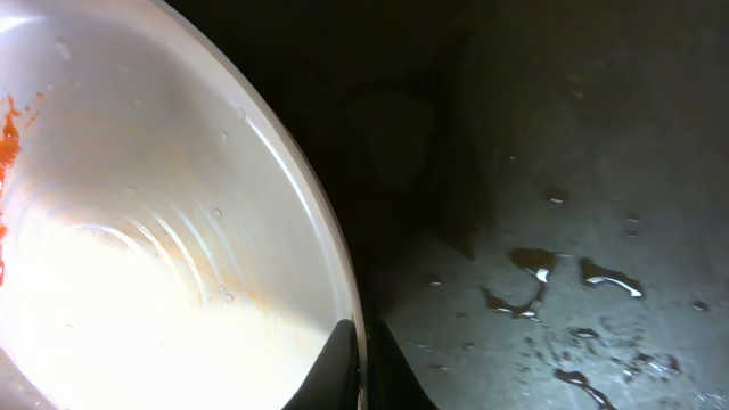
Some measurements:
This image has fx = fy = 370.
What's the distance between the spot at pixel (393, 288) and the spot at pixel (424, 84), in m? -> 0.052 m
From the camera's viewpoint, is the spot at pixel (583, 17) closer in than the spot at pixel (340, 207)? -> yes
For the log: distance between the spot at pixel (179, 144) and the spot at pixel (505, 244), in m? -> 0.089 m
Depth estimate for the spot at pixel (505, 244), please. Answer in m. -> 0.089 m
how far between the spot at pixel (340, 207) and the spot at pixel (583, 17)
Answer in m. -> 0.067 m
Compute the depth of the spot at pixel (628, 158) in camera coordinates. Answer in m. -> 0.077 m
